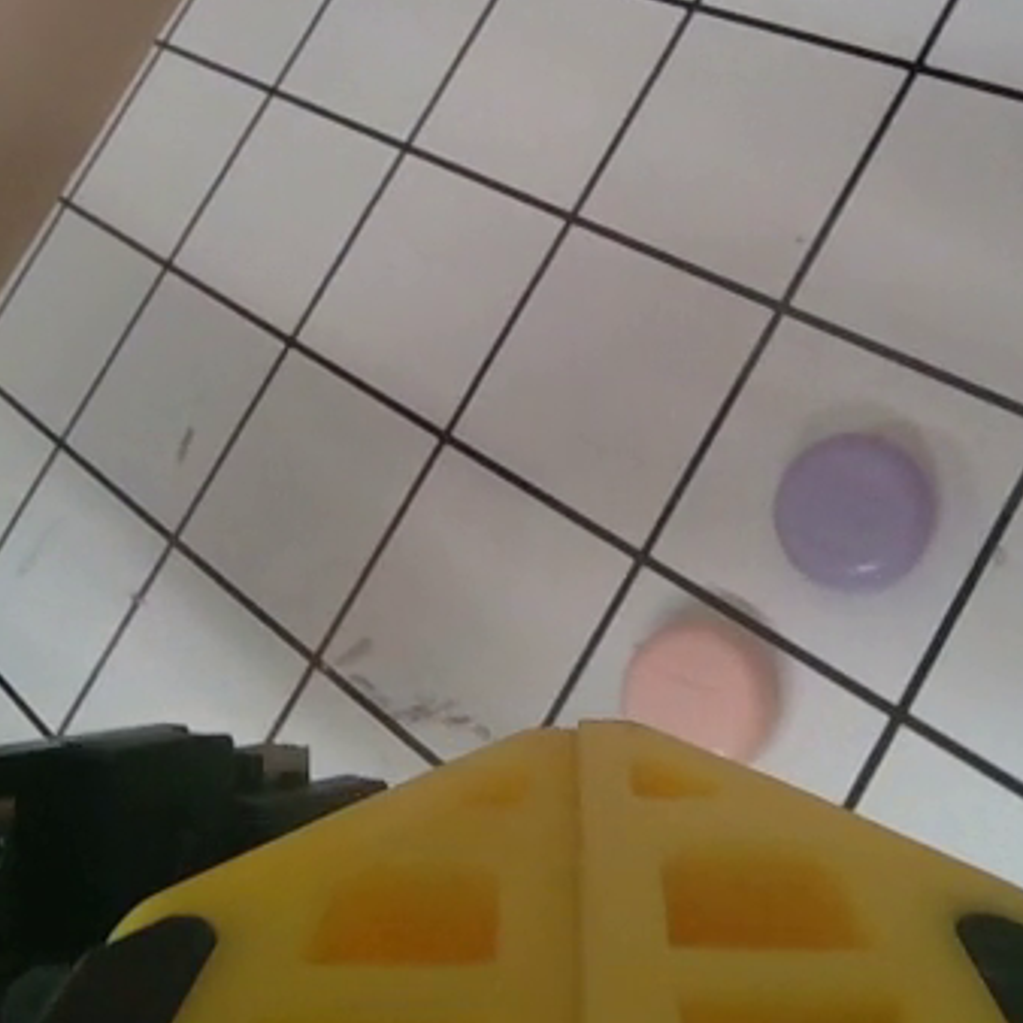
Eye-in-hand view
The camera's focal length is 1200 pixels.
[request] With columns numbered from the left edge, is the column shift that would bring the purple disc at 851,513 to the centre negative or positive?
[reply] negative
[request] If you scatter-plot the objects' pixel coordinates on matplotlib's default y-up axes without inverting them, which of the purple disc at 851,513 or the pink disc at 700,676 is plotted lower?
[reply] the purple disc
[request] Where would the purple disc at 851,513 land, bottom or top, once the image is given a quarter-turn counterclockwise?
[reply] top
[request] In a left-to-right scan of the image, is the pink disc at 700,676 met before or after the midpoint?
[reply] after
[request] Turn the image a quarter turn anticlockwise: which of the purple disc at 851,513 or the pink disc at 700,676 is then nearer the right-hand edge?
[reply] the pink disc
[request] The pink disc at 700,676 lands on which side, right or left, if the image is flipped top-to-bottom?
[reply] right
